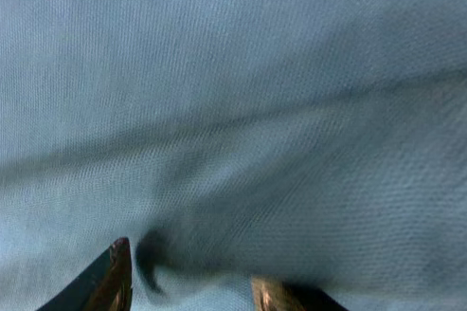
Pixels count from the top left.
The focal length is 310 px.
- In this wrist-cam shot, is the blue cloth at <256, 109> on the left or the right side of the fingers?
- Right.
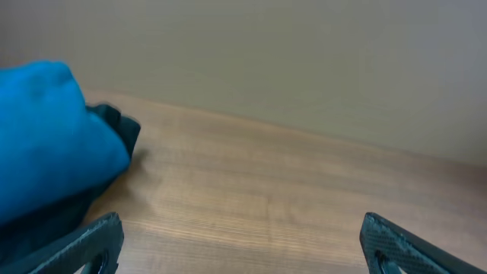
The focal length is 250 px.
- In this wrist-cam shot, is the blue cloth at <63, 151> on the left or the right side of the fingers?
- Left.
